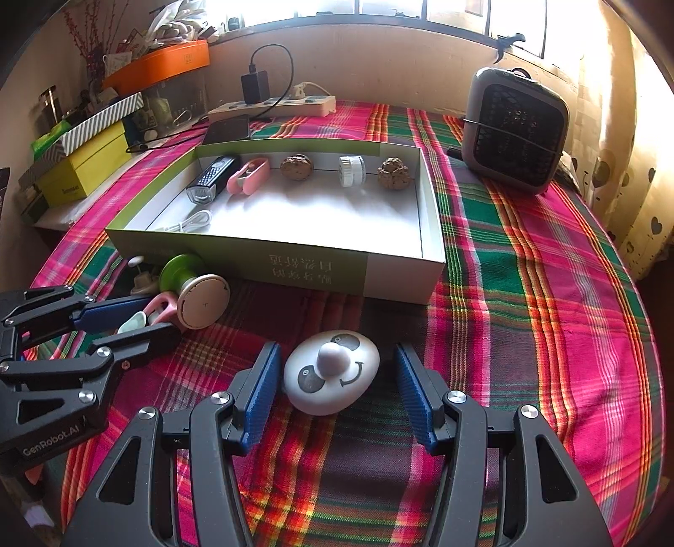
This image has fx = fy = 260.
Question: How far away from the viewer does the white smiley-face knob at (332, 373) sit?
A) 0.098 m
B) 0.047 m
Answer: A) 0.098 m

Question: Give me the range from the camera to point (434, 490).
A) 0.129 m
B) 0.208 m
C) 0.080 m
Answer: C) 0.080 m

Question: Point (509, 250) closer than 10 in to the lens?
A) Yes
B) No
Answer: A) Yes

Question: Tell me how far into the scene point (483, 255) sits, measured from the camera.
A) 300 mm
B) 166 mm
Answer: B) 166 mm

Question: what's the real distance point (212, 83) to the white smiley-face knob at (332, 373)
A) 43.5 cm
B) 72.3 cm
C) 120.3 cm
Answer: B) 72.3 cm

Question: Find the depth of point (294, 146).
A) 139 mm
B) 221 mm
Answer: B) 221 mm

